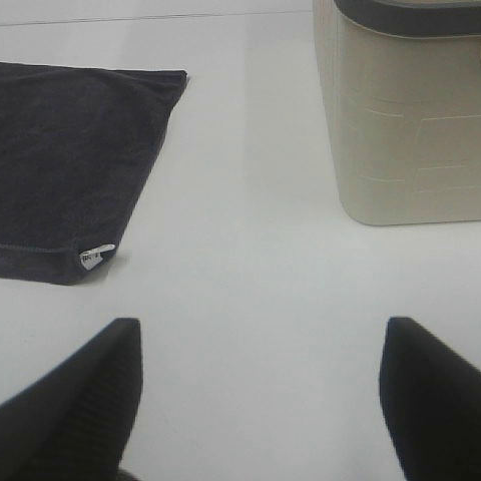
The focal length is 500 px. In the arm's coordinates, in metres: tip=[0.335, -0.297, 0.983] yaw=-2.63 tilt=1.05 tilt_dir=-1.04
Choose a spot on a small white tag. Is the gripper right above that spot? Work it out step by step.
Small white tag: pixel (95, 256)
Where the gripper would land: below the picture
Gap right in the picture ≈ -0.142 m
Gap up in the picture ≈ 0.203 m
Picture right, in the arm's axes = (cos(yaw), sin(yaw)) = (cos(-2.63), sin(-2.63)) = (-0.872, -0.490)
Picture up, in the arm's axes = (-sin(yaw), cos(yaw)) = (0.490, -0.872)
Move = gap right * picture right + gap up * picture up = -0.142 * (-0.872, -0.490) + 0.203 * (0.490, -0.872) = (0.223, -0.107) m
New position = tip + move = (0.335, -0.297) + (0.223, -0.107) = (0.558, -0.404) m
Distance to move = sqrt(0.223^2 + (-0.107)^2) = 0.247 m
Lined up (within 0.02 m)? 0.247 >= 0.02, so no
